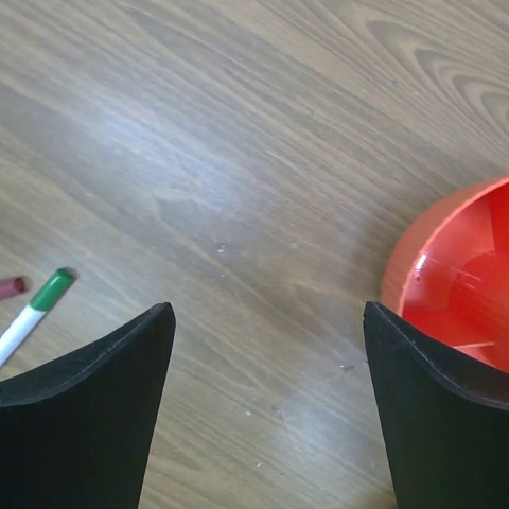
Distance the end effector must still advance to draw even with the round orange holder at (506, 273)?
Approx. 4.5 centimetres
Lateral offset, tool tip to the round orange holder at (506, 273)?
Right: 11.7 centimetres
